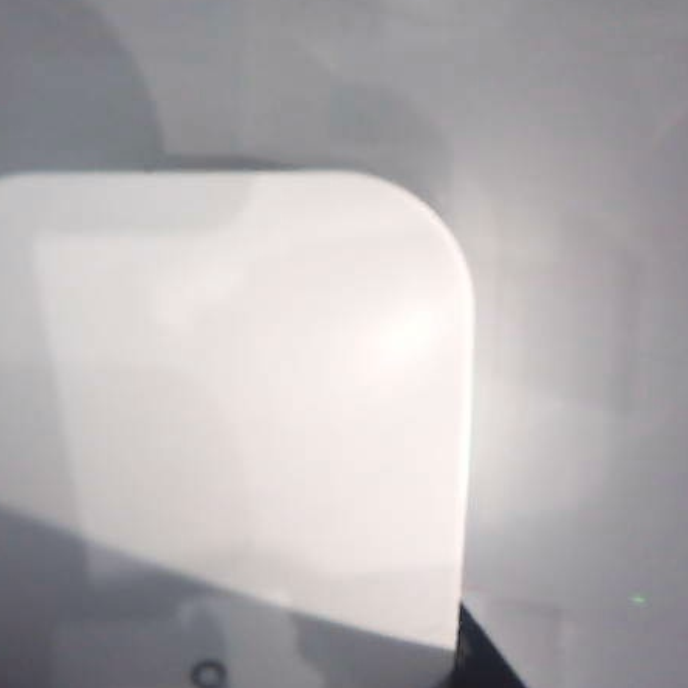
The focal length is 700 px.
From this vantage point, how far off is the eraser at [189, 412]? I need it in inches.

3.3 inches

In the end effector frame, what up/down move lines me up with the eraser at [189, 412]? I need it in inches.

1.2 inches up

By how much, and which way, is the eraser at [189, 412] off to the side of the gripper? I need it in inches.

0.1 inches left

